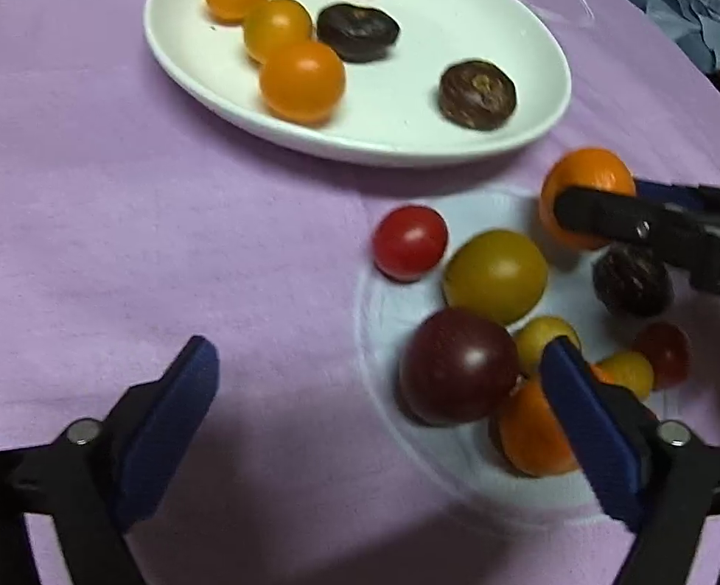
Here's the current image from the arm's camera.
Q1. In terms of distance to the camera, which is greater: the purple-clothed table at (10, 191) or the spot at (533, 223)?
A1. The spot at (533, 223).

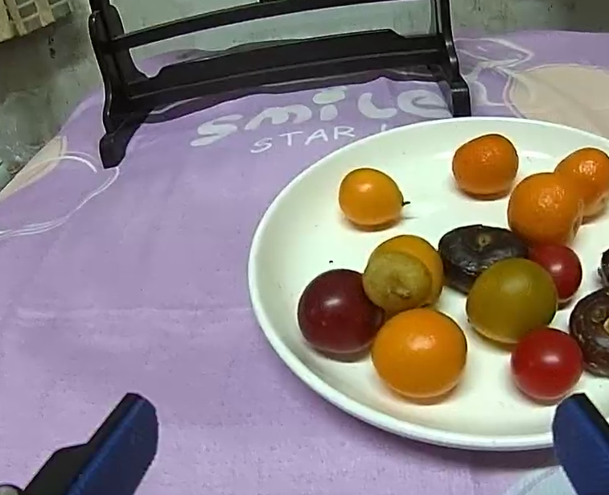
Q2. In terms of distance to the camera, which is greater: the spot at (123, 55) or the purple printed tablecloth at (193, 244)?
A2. The spot at (123, 55).

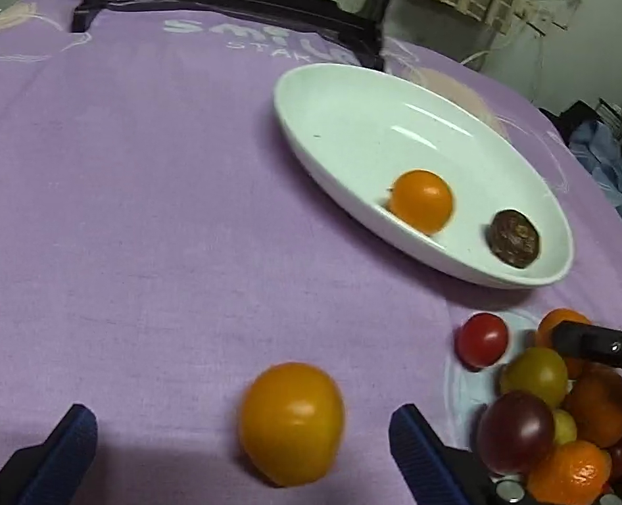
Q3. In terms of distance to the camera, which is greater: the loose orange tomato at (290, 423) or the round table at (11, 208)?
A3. The round table.

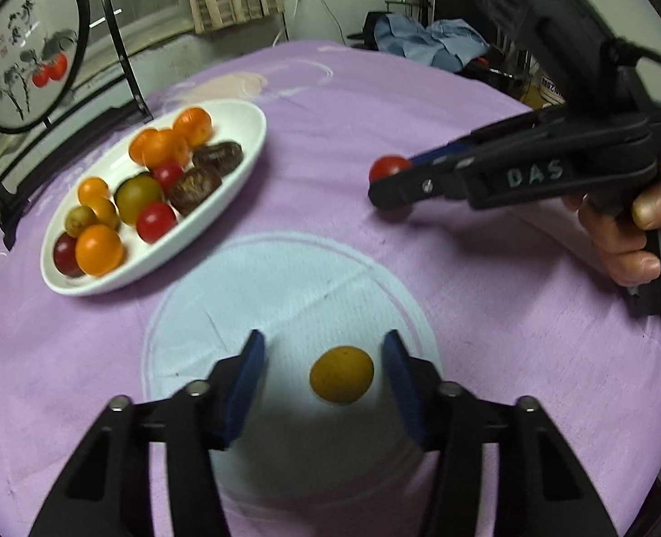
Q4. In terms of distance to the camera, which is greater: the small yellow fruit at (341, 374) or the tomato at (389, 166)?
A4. The tomato.

